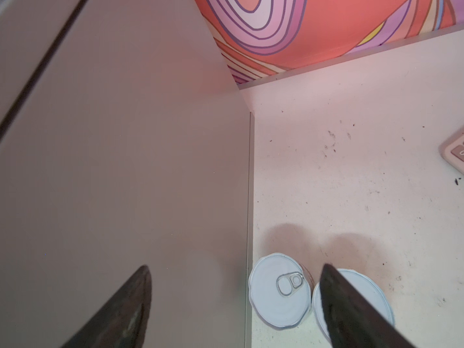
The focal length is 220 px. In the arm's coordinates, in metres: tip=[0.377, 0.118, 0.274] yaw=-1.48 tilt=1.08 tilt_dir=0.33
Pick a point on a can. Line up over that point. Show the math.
Can: pixel (280, 279)
Spot straight below the gripper: (299, 291)
Error right in the image ≈ -0.020 m
Error up in the image ≈ 0.012 m
Image right, in the arm's axes = (cos(yaw), sin(yaw)) = (cos(-1.48), sin(-1.48)) = (0.091, -0.996)
Image up, in the arm's axes = (-sin(yaw), cos(yaw)) = (0.996, 0.091)
Move = error right × image right + error up × image up = -0.020 × (0.091, -0.996) + 0.012 × (0.996, 0.091) = (0.010, 0.021) m
Target = tip + move = (0.377, 0.118) + (0.010, 0.021) = (0.387, 0.139) m
Length of the move = √(0.010² + 0.021²) = 0.023 m
Lined up already (within 0.02 m)? 0.023 ≥ 0.02, so no
